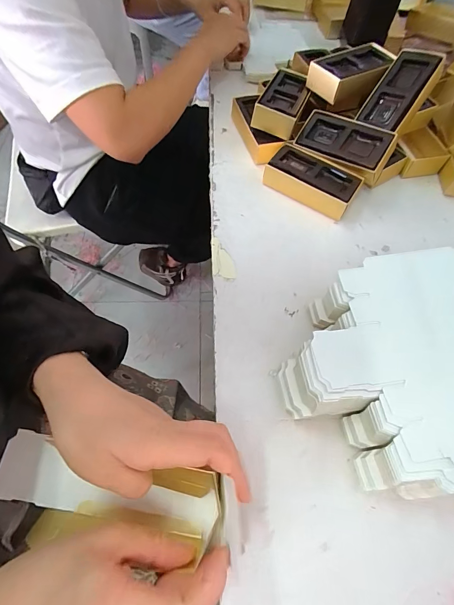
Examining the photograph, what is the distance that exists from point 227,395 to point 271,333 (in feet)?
0.26

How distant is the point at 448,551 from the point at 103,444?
27.2 cm

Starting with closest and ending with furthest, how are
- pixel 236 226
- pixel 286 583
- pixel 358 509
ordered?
pixel 286 583 < pixel 358 509 < pixel 236 226

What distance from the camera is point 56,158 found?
0.62 meters

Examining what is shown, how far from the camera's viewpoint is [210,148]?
482 mm

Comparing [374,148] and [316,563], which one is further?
[374,148]

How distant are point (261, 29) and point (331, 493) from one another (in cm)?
81.1

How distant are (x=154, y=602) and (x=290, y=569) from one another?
0.11 m

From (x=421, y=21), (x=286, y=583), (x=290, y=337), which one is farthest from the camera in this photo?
(x=421, y=21)

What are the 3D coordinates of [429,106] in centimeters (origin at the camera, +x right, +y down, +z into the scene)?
(27.6, -26.6, 44.9)

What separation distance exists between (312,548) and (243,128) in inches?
20.03

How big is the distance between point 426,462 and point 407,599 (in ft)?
0.32

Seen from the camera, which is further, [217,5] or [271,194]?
[217,5]

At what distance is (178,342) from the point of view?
1.12m

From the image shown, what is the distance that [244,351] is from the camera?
0.32 meters

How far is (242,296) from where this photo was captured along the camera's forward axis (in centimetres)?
35.3

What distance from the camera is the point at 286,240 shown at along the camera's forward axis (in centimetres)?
38.4

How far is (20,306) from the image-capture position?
0.28 m

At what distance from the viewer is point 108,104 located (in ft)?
1.35

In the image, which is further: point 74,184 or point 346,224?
point 74,184

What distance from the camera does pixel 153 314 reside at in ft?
3.76

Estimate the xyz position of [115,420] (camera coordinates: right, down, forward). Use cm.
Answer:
(-7.3, 7.7, 21.6)

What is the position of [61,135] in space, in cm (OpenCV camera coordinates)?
(-29.4, -29.7, 58.6)
